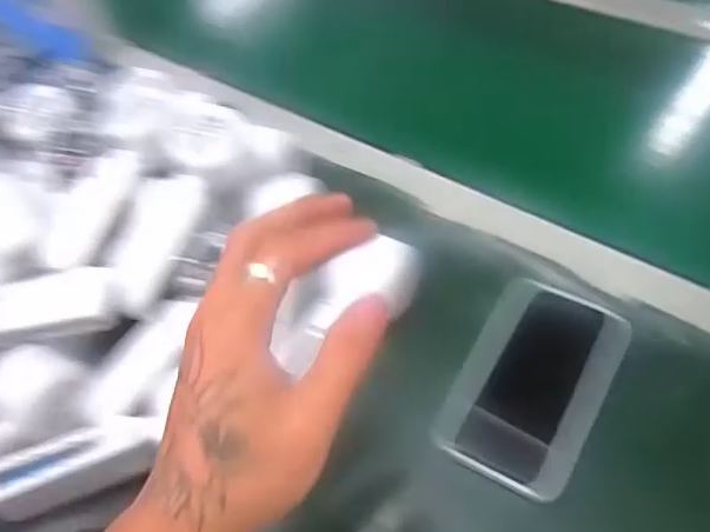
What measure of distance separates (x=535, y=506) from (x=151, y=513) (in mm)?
227

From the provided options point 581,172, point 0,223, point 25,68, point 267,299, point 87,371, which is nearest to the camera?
point 267,299

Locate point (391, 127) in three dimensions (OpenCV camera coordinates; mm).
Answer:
(53, -203, 972)

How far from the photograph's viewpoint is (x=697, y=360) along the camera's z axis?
0.433 metres

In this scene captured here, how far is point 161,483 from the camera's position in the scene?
280 mm

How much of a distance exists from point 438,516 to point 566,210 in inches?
24.48

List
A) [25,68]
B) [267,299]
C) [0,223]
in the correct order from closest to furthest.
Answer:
[267,299]
[0,223]
[25,68]

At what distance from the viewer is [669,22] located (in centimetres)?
73.0

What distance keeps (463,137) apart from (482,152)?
0.115 feet

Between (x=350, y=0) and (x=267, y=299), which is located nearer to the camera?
(x=267, y=299)

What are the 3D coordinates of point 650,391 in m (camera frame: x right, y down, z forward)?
(0.191, 0.081, 0.430)

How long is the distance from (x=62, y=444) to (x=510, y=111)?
28.67 inches

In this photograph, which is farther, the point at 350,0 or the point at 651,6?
the point at 350,0

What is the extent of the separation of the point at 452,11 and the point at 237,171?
52.4 cm

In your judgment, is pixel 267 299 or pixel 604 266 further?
pixel 604 266

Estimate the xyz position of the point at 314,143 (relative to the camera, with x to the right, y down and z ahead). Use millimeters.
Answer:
(-35, -107, 576)

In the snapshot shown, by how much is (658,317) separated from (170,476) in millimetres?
339

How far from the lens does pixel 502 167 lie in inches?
37.39

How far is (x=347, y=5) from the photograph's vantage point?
928mm

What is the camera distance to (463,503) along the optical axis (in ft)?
1.307

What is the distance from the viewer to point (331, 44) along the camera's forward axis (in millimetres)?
968

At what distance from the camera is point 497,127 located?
3.069 ft

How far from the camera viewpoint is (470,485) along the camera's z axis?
1.323ft
